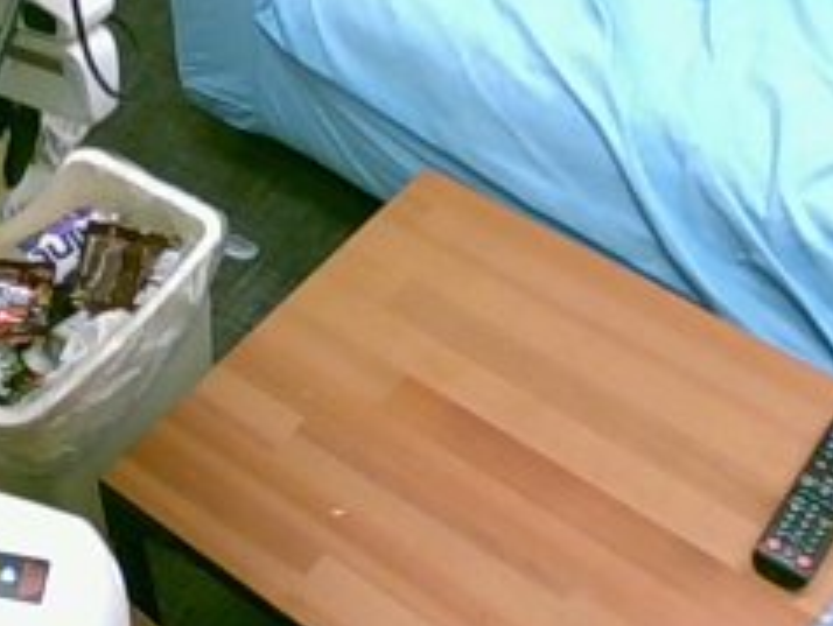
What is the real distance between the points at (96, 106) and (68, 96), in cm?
2.6
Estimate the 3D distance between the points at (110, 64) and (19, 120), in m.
0.109
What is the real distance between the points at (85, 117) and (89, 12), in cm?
8.6
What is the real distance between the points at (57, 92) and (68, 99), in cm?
1.1
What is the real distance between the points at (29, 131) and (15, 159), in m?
0.028
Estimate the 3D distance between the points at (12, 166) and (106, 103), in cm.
13.1
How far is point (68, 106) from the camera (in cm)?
110.8
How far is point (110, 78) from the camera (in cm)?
110.4
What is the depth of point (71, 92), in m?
1.098
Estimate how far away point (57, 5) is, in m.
1.063
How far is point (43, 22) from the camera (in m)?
1.056
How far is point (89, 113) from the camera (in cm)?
109.8
